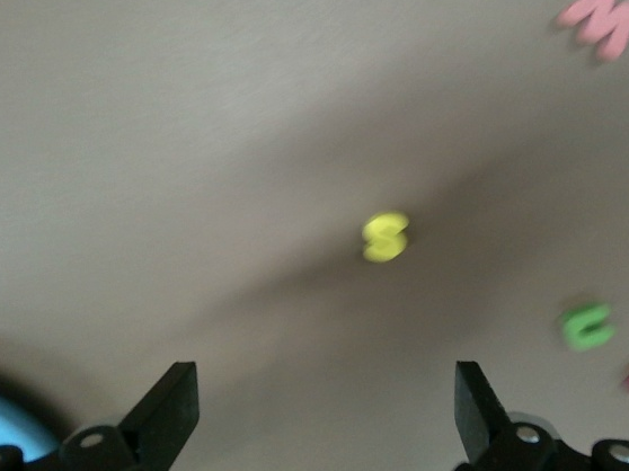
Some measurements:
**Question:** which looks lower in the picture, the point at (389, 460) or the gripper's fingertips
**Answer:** the point at (389, 460)

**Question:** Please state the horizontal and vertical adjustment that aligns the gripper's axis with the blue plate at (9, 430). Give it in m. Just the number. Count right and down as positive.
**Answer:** (-0.18, 0.07)

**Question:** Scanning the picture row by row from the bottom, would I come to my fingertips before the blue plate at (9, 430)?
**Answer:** no

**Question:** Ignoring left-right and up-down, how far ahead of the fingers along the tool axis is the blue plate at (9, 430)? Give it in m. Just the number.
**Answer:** 0.07

